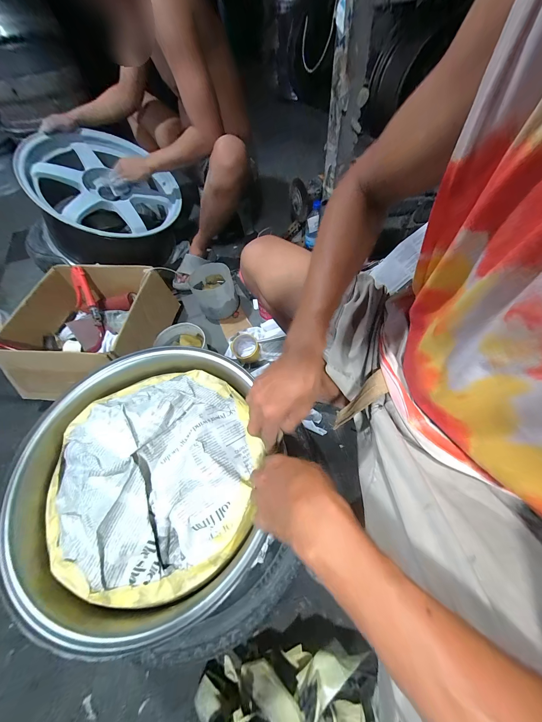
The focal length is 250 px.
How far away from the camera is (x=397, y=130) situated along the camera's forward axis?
0.24 m

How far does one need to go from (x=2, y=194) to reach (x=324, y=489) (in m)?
2.75

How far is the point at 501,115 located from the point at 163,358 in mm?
509

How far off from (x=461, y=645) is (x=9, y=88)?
2453 millimetres

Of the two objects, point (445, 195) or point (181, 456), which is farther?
point (181, 456)

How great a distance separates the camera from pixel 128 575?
329mm

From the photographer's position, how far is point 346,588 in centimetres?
18.4

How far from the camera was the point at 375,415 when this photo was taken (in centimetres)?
37.3

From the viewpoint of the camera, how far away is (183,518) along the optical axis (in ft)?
1.11

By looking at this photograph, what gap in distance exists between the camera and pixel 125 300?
0.90 metres

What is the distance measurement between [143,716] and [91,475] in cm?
47.7

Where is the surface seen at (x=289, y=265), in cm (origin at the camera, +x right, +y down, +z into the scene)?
(3.4, -17.2, 45.6)

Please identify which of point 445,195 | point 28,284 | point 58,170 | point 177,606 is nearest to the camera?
point 445,195

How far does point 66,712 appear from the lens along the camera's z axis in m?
0.46

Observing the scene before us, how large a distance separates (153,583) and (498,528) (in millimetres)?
417

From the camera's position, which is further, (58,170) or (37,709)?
(58,170)

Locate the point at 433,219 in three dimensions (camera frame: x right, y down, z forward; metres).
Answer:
(0.141, -0.122, 0.218)

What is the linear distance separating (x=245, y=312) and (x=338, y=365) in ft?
1.82

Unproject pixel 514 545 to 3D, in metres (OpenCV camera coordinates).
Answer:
(0.248, 0.189, 0.258)

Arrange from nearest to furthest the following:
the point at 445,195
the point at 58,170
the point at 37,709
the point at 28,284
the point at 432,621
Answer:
1. the point at 432,621
2. the point at 445,195
3. the point at 37,709
4. the point at 58,170
5. the point at 28,284

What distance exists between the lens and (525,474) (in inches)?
8.66

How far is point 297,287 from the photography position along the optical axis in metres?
0.47

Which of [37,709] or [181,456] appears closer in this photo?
[181,456]
